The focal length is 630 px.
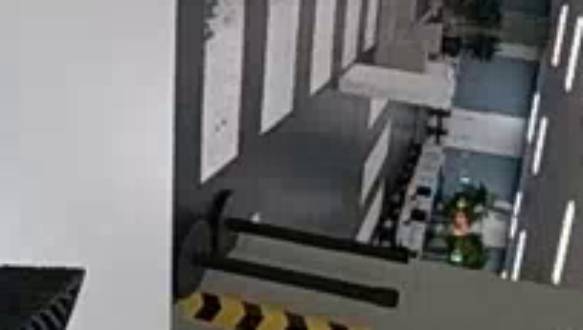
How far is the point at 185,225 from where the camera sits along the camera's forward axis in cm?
262.2

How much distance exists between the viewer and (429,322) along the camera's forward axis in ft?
8.91

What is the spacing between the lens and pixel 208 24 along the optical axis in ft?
8.04

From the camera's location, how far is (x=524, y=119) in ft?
44.94

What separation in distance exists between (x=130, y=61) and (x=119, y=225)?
6.08 inches

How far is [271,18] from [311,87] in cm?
107.8

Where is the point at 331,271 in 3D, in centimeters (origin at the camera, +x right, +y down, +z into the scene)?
(19.9, 51.5, 312.6)

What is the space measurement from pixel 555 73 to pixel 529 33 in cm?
189.4

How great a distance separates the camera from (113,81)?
54.4cm

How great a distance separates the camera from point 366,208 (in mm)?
7831

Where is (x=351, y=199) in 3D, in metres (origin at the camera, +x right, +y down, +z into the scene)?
(0.647, 0.354, 6.720)

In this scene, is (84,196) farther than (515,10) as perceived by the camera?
No

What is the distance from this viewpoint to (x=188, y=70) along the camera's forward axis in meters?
2.36

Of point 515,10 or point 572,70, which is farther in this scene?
point 515,10

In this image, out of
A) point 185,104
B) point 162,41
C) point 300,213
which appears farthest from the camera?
point 300,213

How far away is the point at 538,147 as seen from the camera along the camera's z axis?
12241mm

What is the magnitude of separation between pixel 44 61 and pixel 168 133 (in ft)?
0.72

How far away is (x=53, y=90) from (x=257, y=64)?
2.64 metres

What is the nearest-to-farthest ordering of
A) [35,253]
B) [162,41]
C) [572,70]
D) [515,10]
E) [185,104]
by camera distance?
[35,253] → [162,41] → [185,104] → [572,70] → [515,10]

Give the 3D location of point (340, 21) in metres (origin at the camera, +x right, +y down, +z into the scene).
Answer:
(0.372, -1.101, 4.667)

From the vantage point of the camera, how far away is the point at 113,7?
520 millimetres

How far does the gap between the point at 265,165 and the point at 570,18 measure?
9276mm

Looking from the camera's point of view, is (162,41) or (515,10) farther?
(515,10)
